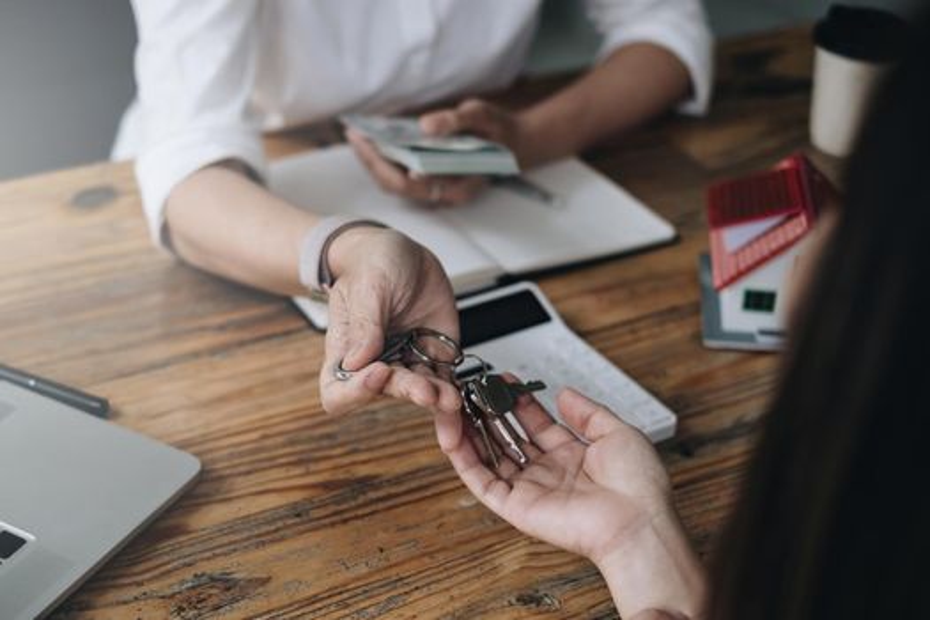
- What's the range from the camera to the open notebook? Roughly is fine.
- 1075 mm
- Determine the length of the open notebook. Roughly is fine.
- 264 mm
